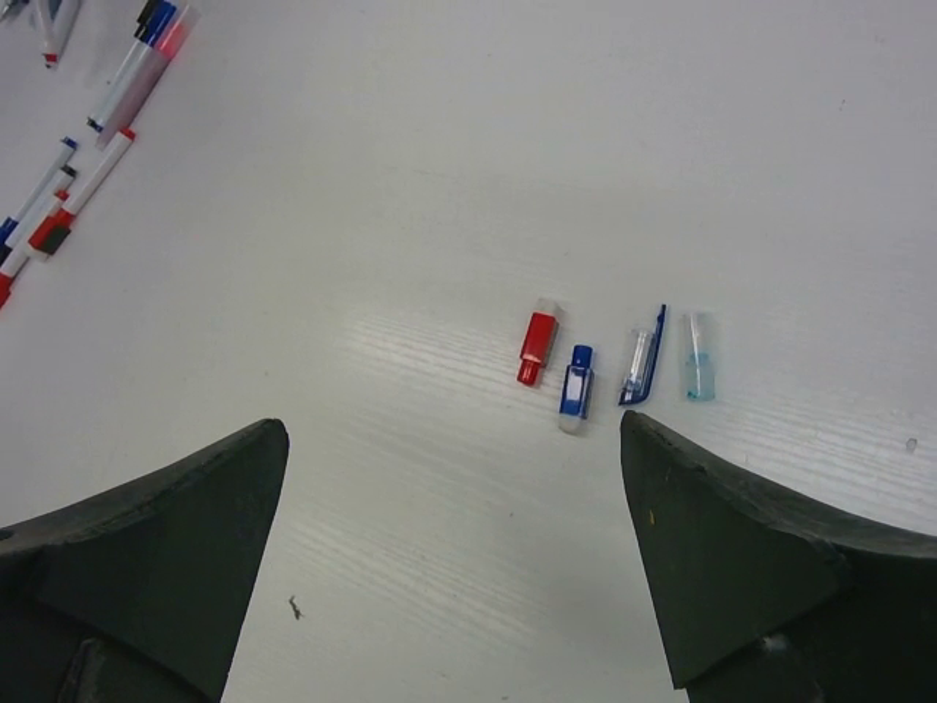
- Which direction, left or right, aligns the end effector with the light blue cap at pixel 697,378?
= right
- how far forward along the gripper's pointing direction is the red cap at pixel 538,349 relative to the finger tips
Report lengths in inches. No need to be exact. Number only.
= 4
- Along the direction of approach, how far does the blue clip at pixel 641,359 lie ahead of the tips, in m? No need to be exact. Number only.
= 0.09
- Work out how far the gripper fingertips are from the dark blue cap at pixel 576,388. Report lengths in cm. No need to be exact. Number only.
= 13
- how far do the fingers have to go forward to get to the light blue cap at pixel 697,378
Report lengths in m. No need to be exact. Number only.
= 0.07
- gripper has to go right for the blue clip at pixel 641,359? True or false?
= true
